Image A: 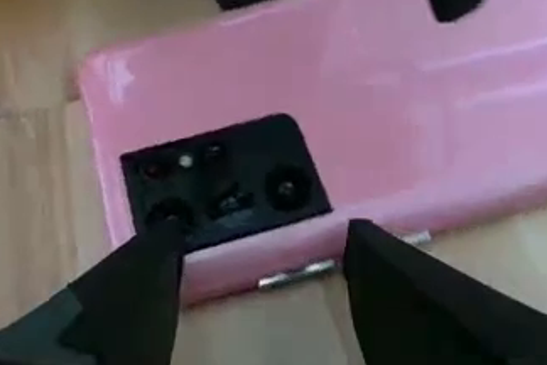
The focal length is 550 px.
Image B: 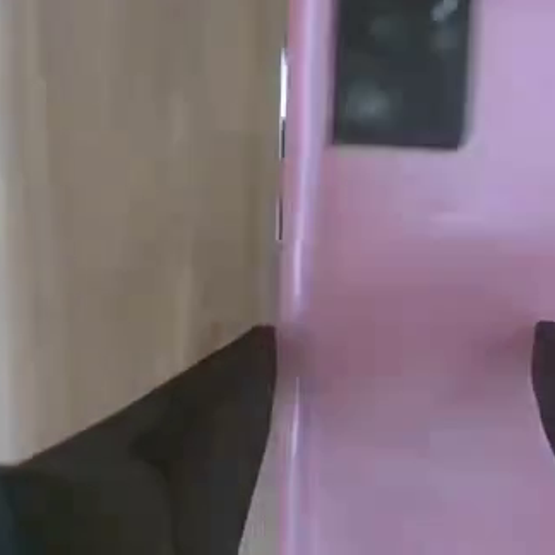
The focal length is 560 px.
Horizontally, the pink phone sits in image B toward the right.
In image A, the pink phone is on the right.
